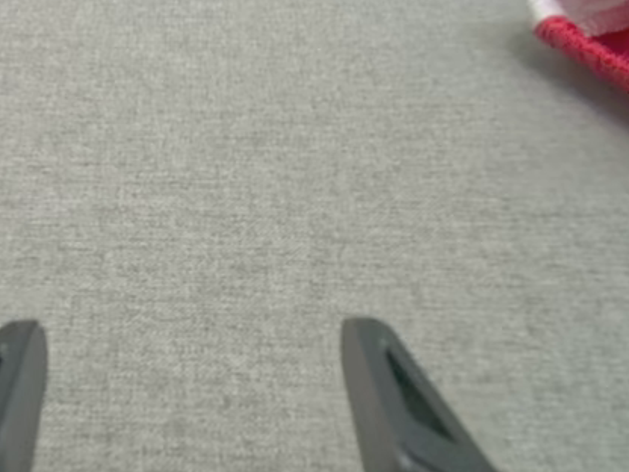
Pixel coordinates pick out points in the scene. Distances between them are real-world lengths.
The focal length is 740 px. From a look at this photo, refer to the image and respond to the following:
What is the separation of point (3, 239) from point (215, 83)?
0.254ft

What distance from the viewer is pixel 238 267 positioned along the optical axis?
0.159m

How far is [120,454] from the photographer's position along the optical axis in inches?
4.97

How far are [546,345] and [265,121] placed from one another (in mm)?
89

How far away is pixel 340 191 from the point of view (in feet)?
0.591

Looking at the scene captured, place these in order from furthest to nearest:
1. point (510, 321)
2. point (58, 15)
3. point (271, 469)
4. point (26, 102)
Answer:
point (58, 15) → point (26, 102) → point (510, 321) → point (271, 469)

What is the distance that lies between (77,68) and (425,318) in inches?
4.71

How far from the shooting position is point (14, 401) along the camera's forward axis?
0.082 m

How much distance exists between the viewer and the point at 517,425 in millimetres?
143

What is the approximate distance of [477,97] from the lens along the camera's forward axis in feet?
0.705

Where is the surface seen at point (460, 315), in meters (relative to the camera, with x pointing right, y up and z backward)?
(0.030, -0.017, -0.158)

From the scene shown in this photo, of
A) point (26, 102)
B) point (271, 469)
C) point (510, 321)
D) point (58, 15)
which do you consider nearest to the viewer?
point (271, 469)

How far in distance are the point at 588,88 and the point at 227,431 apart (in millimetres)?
152

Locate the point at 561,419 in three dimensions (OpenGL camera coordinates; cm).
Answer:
(4.7, -3.5, -14.6)

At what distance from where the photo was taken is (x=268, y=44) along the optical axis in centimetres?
22.3

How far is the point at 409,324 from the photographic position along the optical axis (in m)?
0.155

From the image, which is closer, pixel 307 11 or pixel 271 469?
pixel 271 469

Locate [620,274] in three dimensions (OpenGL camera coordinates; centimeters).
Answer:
(6.7, -0.9, -17.3)

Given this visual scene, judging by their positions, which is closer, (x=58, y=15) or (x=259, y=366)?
(x=259, y=366)

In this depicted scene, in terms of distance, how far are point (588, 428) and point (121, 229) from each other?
10.4 cm

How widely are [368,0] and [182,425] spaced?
6.63 inches

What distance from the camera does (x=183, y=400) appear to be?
0.443ft

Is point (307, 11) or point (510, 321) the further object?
point (307, 11)
